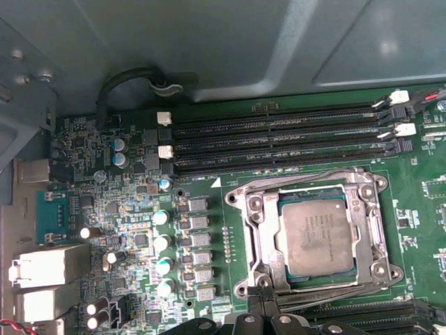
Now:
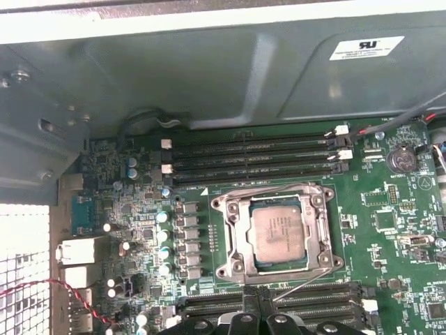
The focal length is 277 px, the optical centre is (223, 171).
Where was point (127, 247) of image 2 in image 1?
[112, 259]
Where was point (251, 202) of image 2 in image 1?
[280, 196]
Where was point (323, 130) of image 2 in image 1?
[369, 99]
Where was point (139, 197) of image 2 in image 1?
[128, 191]
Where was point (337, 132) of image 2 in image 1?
[393, 101]
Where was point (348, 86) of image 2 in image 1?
[430, 22]
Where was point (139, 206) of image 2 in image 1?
[129, 203]
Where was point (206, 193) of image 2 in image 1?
[218, 185]
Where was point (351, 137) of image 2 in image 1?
[414, 105]
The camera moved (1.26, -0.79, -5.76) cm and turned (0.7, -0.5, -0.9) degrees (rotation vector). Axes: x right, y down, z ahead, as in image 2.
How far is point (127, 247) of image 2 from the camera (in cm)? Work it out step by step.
Same point in image 1: (112, 259)
Lens distortion: small
Corrected for the turn = (112, 259) rotated by (-0.7, 0.5, 0.9) degrees = (113, 261)
Disparity in x = 113 − 127 = -14 px
Pixels from centre = 113 − 223 = -110 px
Depth = (focal length × move right − pixels from centre × move ahead) ÷ disparity = (277 × 1.26 − (-110) × (-5.76)) ÷ (-14) = (349.02 − 633.6) ÷ (-14) = -284.58 ÷ (-14) = 20.3 cm
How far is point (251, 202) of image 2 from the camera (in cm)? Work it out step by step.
Same point in image 1: (280, 196)
Lens distortion: small
Corrected for the turn = (280, 196) rotated by (-0.7, 0.5, 0.9) degrees = (282, 200)
Disparity in x = 282 − 251 = 31 px
Pixels from centre = 282 − 223 = 59 px
Depth = (focal length × move right − pixels from centre × move ahead) ÷ disparity = (277 × 1.26 − 59 × (-5.76)) ÷ 31 = (349.02 − (-339.84)) ÷ 31 = 688.86 ÷ 31 = 22.2 cm
